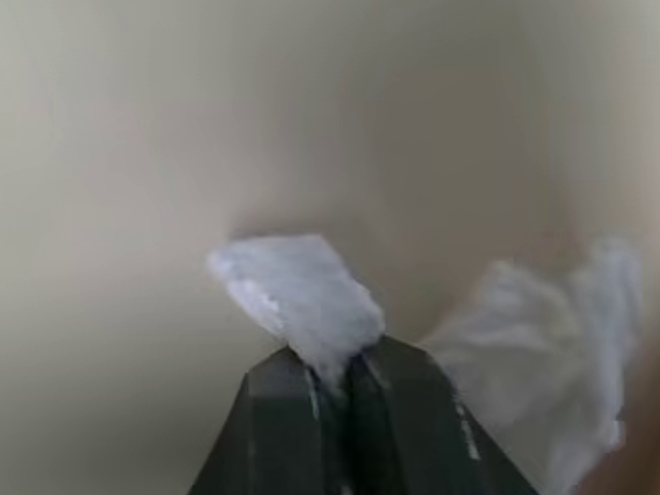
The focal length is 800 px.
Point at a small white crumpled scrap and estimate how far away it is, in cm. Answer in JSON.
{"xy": [297, 295], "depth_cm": 9.3}
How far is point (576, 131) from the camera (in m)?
0.115
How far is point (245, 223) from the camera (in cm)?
10.2
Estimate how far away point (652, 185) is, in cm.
11.8
